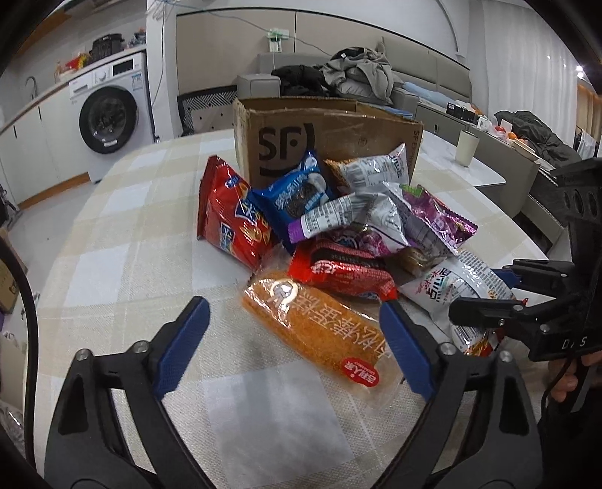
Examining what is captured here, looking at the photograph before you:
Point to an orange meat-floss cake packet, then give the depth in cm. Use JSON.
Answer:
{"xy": [312, 324], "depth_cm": 14.9}

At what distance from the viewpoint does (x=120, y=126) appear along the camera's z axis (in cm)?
135.7

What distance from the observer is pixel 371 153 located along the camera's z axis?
0.257m

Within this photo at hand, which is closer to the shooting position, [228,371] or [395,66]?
[228,371]

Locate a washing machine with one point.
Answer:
(109, 113)

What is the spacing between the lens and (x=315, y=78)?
4.625 ft

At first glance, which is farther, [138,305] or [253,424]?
[138,305]

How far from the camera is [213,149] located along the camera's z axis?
0.479 m

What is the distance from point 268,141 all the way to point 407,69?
11.169 ft

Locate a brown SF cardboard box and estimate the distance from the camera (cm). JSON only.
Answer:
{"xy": [324, 135], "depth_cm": 22.7}

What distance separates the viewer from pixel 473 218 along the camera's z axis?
0.317 m

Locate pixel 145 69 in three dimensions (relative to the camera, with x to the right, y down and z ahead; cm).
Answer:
(-116.2, -130.8, 114.5)

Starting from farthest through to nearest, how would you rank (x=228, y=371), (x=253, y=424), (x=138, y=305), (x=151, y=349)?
1. (x=138, y=305)
2. (x=228, y=371)
3. (x=253, y=424)
4. (x=151, y=349)

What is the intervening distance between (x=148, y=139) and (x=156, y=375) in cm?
205.5

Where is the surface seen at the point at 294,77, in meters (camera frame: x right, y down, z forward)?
(-0.003, -1.113, 1.331)

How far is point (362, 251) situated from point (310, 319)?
0.074 metres

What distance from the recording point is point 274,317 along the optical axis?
0.154m

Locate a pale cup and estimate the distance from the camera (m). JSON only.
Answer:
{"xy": [467, 147], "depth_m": 0.788}

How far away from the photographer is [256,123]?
0.203 meters

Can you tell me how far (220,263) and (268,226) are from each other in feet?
0.225

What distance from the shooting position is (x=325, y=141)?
23.1 centimetres
